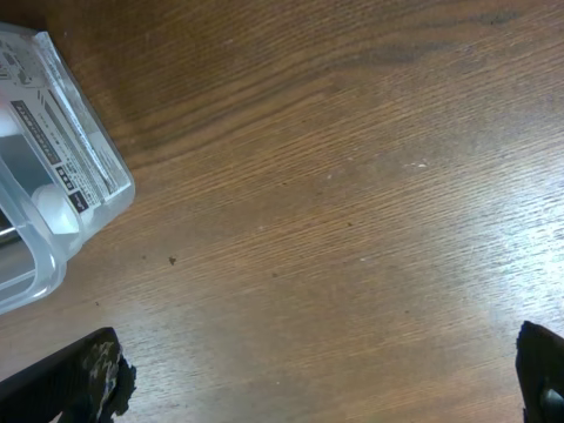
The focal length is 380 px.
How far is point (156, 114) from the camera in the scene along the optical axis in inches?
9.16

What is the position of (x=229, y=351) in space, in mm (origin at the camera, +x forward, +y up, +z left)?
(292, -107, 39)

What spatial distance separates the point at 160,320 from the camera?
0.289 m

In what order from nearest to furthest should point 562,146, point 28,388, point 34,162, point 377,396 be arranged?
1. point 28,388
2. point 34,162
3. point 562,146
4. point 377,396

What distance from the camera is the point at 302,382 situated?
29.5 cm

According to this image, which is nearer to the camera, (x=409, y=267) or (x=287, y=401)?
(x=409, y=267)

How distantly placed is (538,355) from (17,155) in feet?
0.635

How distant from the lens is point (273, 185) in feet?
0.788

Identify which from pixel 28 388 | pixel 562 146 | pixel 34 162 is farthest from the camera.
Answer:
pixel 562 146

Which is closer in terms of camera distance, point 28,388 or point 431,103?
point 28,388

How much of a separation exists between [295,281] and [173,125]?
0.129 metres

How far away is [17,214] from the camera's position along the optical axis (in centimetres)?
15.4

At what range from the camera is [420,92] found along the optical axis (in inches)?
8.26

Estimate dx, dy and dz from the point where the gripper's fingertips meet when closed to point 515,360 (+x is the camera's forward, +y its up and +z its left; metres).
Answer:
(-0.009, 0.000, -0.049)

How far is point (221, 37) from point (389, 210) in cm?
14.2

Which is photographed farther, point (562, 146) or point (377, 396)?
point (377, 396)

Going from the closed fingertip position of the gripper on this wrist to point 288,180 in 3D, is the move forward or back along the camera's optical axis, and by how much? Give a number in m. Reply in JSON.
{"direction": "forward", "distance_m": 0.143}

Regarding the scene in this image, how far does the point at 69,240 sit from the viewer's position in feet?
0.581

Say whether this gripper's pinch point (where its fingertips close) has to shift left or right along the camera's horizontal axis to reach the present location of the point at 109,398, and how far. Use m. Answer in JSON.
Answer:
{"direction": "left", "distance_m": 0.043}

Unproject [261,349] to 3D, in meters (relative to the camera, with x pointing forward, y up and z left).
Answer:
(0.288, -0.104, 0.015)

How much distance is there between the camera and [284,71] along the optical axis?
21.5 cm

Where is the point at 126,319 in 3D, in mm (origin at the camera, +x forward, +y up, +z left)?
(292, -81, 116)

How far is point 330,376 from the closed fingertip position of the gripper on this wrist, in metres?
0.219

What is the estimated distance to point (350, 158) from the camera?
22.8cm

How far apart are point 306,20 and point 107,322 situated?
0.254 metres

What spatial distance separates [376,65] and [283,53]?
0.170ft

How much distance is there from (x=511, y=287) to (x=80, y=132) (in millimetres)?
281
